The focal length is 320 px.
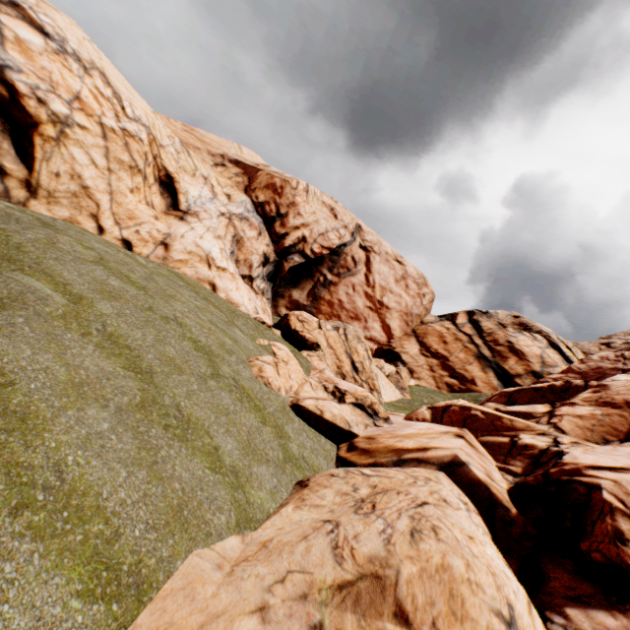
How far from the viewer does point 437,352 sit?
3516 centimetres

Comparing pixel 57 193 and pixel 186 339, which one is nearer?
pixel 186 339

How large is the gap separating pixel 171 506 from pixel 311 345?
51.0 feet

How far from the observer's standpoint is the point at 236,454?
8281 millimetres

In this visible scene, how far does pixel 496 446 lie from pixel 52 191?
24174mm

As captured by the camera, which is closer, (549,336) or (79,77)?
(79,77)

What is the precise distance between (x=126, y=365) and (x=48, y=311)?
2427 mm

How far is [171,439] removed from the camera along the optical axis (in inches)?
285

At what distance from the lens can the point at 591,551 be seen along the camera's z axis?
269 inches

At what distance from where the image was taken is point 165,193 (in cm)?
2344

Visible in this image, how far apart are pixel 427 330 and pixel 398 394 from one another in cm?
1403

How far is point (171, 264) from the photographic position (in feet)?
70.9

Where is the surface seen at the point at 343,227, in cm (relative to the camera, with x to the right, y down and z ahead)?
(310, -964, 3484)

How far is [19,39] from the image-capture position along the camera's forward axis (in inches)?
566

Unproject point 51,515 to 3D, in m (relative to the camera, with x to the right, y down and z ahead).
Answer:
(-3.92, 2.99, 4.70)

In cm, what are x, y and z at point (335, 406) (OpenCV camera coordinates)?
(86, 386, 1337)

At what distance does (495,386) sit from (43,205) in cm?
3707

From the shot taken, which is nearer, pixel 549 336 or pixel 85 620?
pixel 85 620

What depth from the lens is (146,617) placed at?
14.8ft

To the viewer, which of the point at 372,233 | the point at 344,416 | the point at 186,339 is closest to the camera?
the point at 186,339

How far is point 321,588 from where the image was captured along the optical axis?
15.8ft

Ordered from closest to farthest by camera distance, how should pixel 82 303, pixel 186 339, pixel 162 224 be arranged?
pixel 82 303
pixel 186 339
pixel 162 224

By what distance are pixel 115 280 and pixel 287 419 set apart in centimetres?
826
